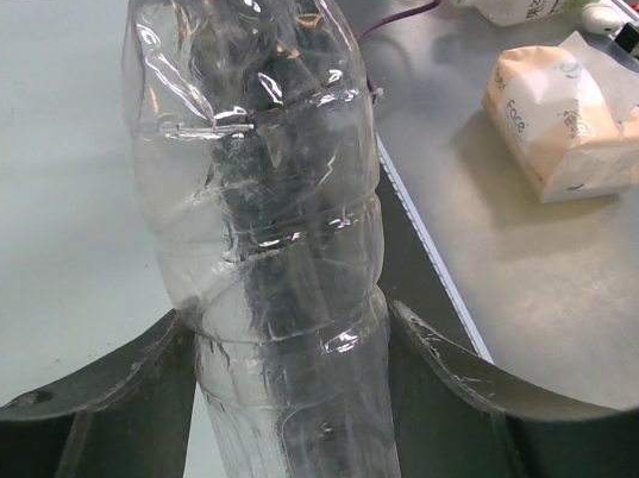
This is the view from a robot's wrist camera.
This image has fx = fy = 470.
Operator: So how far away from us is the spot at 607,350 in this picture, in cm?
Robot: ~35.4 centimetres
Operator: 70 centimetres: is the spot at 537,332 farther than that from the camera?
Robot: No
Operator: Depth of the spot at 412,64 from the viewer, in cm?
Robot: ~54.5 centimetres
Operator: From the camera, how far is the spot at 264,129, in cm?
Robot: ~9.6 centimetres
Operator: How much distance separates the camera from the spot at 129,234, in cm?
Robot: ~36.6 centimetres
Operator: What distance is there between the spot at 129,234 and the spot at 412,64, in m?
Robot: ~0.371 metres
